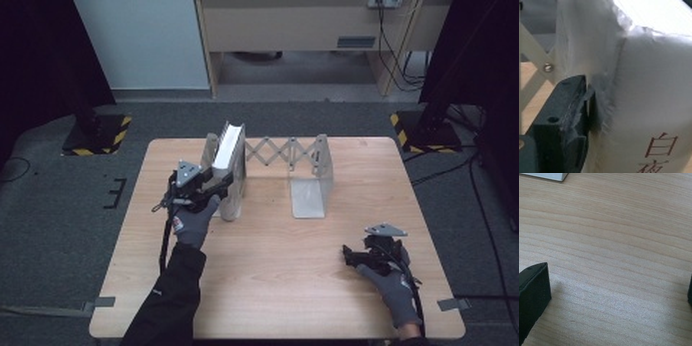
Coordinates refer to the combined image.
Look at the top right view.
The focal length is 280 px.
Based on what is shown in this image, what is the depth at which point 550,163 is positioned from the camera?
7.1 centimetres

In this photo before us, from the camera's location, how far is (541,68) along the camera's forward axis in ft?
0.773

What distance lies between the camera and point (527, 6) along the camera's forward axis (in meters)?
1.887

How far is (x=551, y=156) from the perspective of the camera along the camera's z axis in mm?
71

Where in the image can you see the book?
(649, 87)

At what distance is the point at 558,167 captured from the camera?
7.1cm

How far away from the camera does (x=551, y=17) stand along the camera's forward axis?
182.2 centimetres

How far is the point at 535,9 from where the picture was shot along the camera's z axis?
6.141ft
